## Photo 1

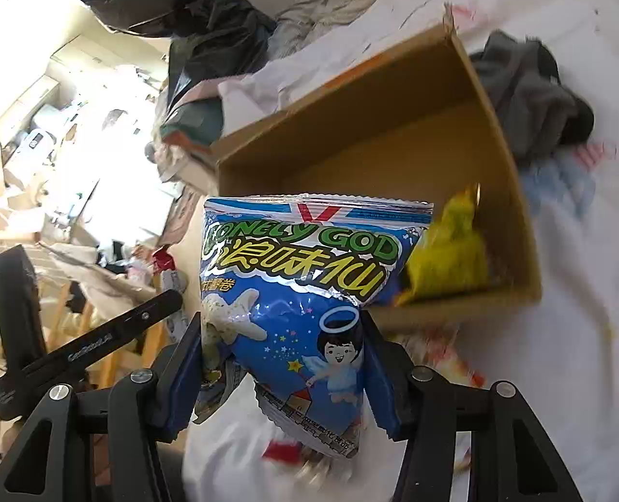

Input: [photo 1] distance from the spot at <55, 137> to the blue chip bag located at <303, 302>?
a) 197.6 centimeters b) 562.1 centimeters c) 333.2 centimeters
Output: c
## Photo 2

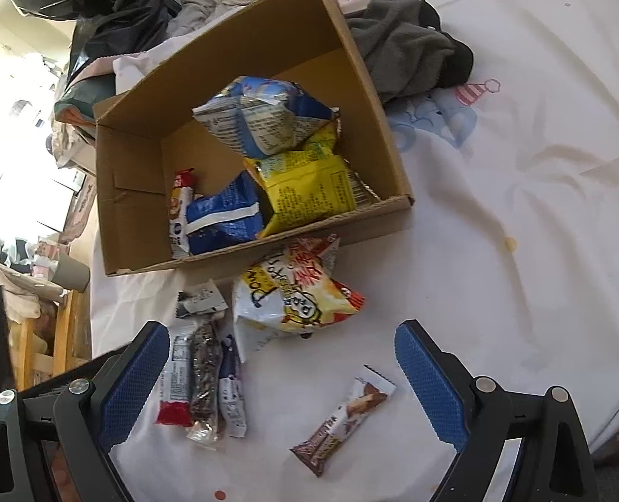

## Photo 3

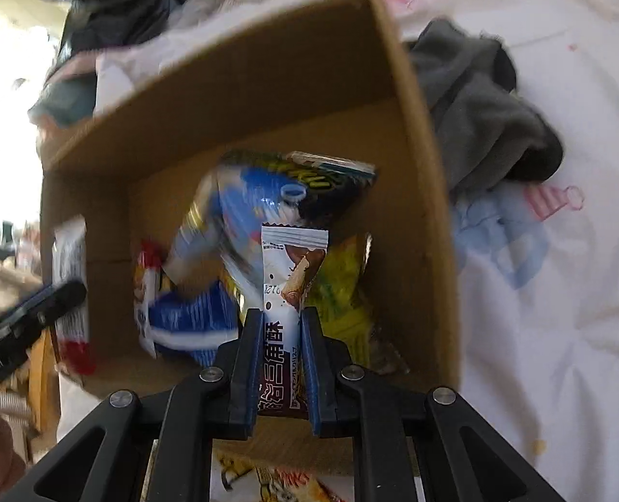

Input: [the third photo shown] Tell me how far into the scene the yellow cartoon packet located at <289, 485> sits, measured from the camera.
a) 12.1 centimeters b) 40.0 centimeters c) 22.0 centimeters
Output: a
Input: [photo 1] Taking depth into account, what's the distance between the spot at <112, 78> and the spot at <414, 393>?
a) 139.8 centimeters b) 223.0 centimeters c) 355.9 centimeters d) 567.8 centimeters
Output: c
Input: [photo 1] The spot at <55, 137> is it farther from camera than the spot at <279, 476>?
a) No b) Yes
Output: b
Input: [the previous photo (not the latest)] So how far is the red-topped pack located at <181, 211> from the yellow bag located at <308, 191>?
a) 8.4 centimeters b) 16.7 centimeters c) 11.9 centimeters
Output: b
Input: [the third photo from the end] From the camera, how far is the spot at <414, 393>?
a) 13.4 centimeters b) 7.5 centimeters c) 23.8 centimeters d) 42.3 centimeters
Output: b
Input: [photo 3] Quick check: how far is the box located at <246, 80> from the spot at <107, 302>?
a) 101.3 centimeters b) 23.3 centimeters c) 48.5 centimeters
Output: b
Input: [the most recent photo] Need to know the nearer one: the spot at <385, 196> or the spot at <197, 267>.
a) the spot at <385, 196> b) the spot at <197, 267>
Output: a
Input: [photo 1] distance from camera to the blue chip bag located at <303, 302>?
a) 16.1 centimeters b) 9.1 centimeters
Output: b
